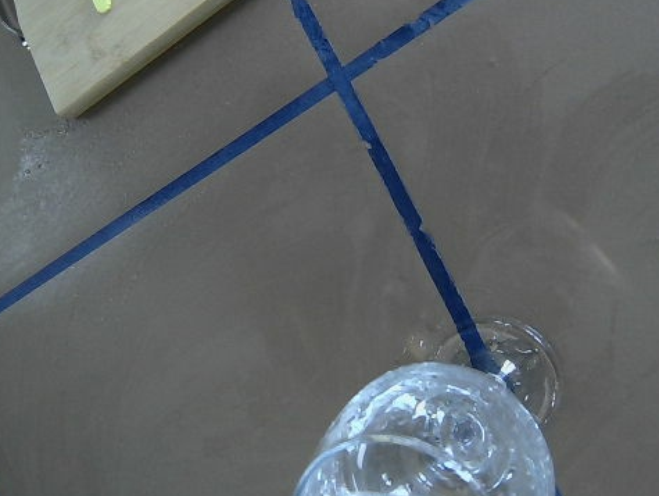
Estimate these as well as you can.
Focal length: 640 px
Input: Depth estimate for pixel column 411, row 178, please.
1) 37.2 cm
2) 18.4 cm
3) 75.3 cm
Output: 1
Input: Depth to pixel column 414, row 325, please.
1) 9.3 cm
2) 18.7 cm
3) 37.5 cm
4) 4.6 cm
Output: 3
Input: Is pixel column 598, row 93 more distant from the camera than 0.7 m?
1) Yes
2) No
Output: 2
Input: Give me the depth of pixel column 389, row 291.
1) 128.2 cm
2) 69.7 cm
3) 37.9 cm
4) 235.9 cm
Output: 3
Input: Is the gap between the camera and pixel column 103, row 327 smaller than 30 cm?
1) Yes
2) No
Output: 2
